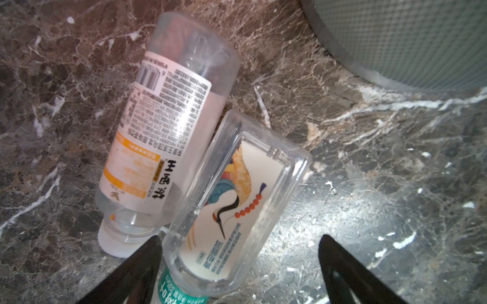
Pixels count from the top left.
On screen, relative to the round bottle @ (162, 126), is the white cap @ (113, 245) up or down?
down

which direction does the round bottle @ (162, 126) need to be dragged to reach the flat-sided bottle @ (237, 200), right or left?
right

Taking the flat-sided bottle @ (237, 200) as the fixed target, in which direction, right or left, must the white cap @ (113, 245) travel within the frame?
right

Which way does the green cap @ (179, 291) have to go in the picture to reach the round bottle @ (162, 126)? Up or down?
up

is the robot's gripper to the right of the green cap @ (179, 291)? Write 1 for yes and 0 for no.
1

